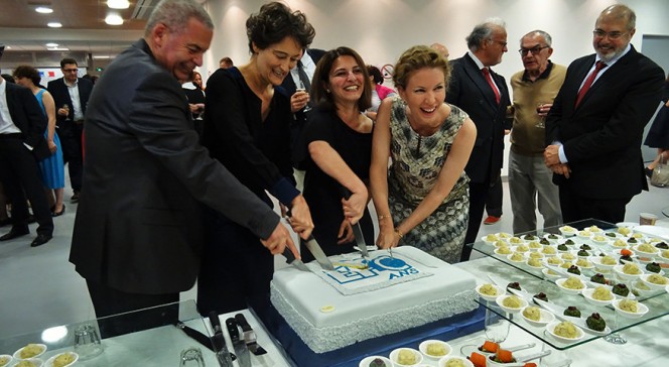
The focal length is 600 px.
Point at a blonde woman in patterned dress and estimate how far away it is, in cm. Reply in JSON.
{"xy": [422, 160], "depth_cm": 247.8}
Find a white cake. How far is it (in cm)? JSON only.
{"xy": [370, 296], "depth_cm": 179.9}
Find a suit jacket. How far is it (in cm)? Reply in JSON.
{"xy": [150, 182], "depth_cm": 189.4}
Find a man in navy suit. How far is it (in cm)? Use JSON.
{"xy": [483, 114], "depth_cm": 354.1}
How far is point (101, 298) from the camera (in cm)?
204.2
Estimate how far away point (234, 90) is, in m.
2.229
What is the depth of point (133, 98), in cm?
181.2
